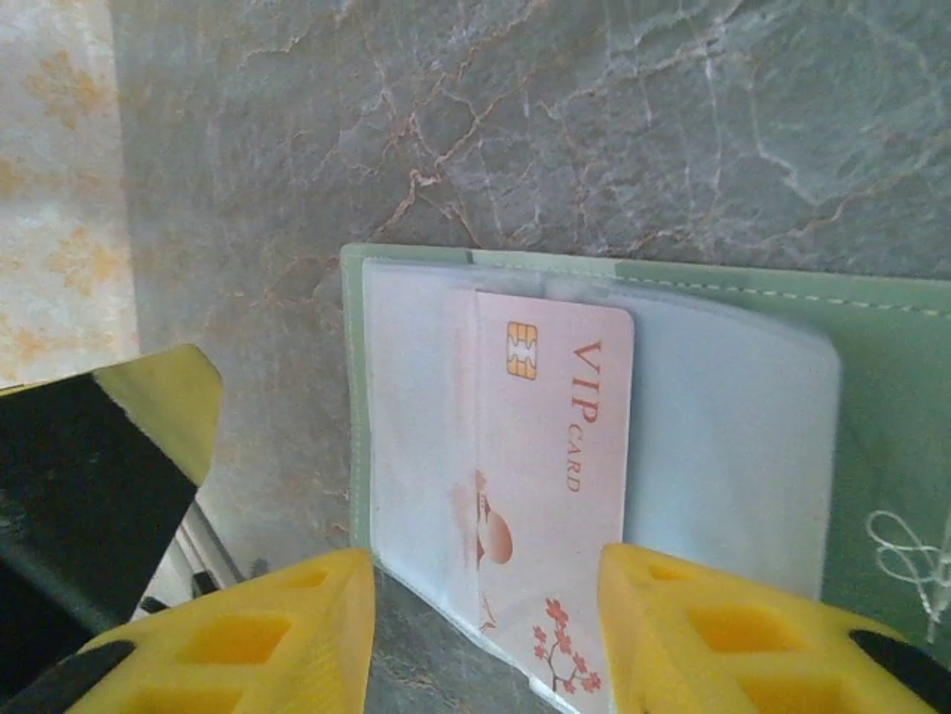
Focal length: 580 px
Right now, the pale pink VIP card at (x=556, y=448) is 3.4 centimetres from the gripper tips.
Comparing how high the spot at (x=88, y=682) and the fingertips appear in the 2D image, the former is lower.
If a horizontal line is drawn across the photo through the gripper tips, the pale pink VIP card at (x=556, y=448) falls above it.
